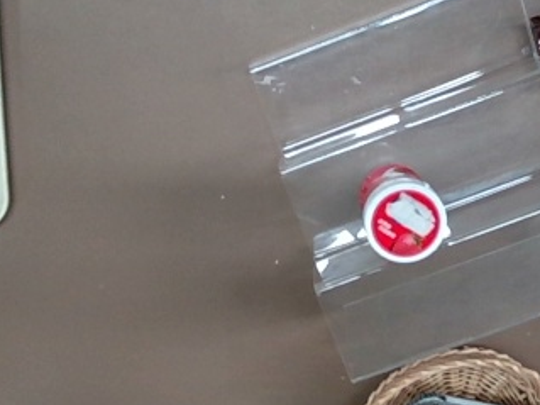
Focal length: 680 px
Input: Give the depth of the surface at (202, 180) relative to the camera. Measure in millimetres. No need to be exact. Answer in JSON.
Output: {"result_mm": 586}
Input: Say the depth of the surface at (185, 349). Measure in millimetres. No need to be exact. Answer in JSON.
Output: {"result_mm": 624}
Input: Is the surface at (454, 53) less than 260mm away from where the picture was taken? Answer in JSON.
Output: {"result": false}
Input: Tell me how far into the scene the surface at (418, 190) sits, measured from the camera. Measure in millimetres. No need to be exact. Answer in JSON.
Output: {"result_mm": 399}
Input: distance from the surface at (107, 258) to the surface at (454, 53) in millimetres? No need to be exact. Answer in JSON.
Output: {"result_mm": 346}
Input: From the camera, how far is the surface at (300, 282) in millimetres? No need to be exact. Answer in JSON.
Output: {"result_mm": 600}
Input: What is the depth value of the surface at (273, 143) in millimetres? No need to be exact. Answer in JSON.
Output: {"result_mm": 571}
